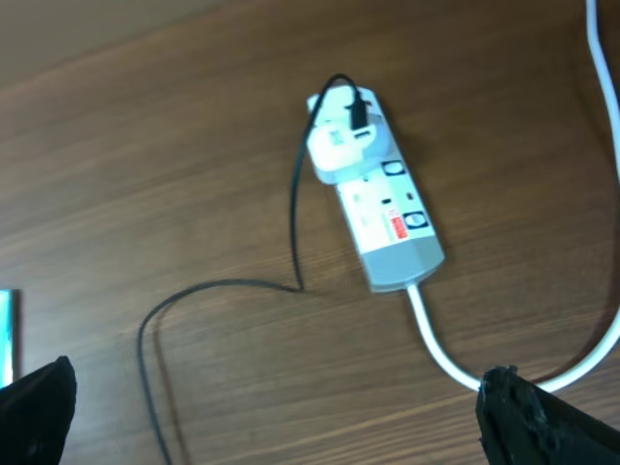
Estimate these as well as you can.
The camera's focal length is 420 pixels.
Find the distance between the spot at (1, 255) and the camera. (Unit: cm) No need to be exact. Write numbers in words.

Forty-three centimetres

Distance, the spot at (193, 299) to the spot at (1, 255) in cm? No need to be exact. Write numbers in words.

Twenty-three centimetres

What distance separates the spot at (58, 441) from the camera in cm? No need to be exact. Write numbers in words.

Eight centimetres

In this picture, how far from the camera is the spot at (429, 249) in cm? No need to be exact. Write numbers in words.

Thirty-six centimetres

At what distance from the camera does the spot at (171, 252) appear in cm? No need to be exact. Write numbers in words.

Forty-one centimetres

